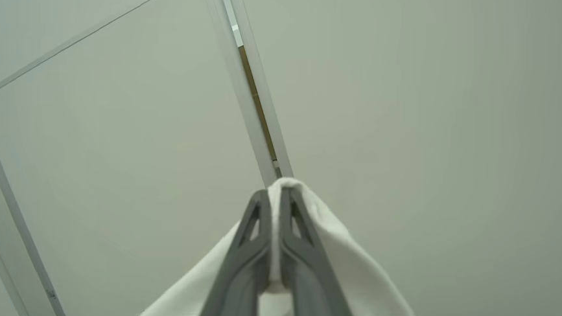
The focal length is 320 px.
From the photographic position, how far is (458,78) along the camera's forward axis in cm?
67.3

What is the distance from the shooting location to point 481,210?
2.282 feet

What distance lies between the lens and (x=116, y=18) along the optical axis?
2.749 ft

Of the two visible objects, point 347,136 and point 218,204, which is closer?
point 347,136

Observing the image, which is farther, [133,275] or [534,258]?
[133,275]

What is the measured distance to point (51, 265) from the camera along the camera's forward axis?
1.056 meters

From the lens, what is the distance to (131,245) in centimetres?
95.2

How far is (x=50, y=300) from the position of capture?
1.083m

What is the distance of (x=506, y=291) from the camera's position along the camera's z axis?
70.3 centimetres

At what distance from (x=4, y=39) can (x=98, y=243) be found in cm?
70.0

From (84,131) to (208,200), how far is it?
0.439m

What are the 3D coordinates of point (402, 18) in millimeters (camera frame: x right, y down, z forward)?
(252, -288, 683)

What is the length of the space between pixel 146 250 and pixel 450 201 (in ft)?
2.740

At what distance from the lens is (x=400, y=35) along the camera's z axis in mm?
689

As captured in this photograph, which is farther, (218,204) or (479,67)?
(218,204)

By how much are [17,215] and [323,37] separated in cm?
116.8

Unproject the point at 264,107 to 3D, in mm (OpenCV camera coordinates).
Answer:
(-41, -122, 785)

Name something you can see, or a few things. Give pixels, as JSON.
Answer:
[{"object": "garment", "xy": [362, 289]}]
